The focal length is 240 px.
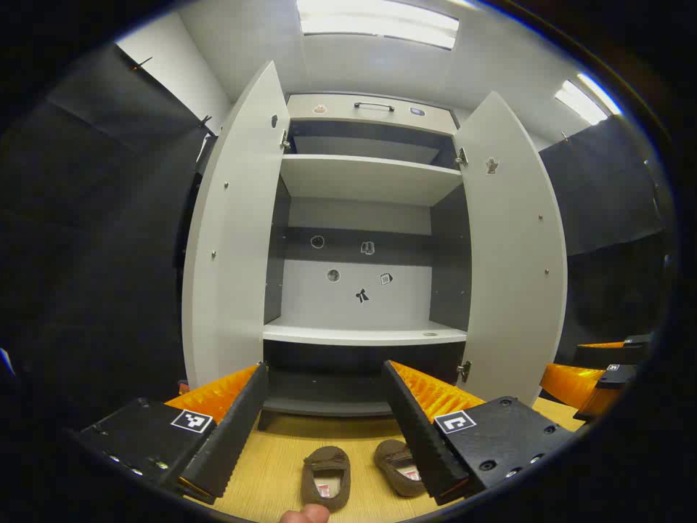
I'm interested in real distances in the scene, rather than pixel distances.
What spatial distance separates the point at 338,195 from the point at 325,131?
23.3 centimetres

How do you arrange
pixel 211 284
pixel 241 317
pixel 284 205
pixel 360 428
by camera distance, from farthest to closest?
pixel 284 205, pixel 360 428, pixel 241 317, pixel 211 284

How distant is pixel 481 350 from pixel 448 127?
0.648 meters

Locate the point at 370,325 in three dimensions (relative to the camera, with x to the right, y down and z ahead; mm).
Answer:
(71, 227, 697)

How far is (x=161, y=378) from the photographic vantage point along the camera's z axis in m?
0.564

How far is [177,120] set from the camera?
609mm

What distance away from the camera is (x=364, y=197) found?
0.700m

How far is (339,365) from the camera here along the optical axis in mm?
576

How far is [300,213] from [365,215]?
0.677ft

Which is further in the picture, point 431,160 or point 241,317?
point 431,160

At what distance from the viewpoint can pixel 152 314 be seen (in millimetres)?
600

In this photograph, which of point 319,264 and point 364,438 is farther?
point 319,264

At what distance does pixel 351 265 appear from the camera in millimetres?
708

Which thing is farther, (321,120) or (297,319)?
(297,319)

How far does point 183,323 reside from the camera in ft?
0.567

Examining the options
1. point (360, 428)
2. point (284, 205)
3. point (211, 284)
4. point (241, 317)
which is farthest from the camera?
point (284, 205)

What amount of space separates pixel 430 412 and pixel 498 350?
317 millimetres

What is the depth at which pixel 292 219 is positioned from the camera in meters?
0.707

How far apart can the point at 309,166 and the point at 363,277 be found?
1.303ft

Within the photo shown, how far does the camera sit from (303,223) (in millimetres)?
710

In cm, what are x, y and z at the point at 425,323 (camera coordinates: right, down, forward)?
(22.3, 20.2, 62.4)

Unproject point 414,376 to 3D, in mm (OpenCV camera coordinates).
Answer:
(41, 78, 120)

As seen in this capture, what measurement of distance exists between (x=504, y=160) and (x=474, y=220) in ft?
0.551
